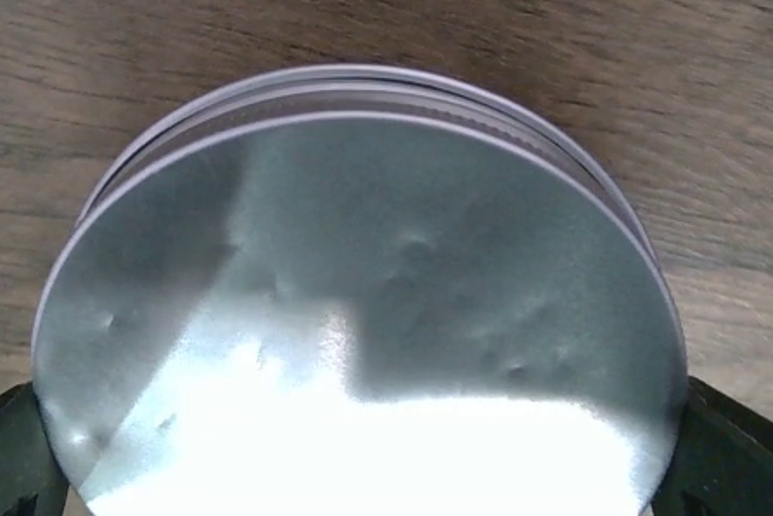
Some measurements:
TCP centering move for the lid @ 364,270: 0 inches to the right, 1 inch up
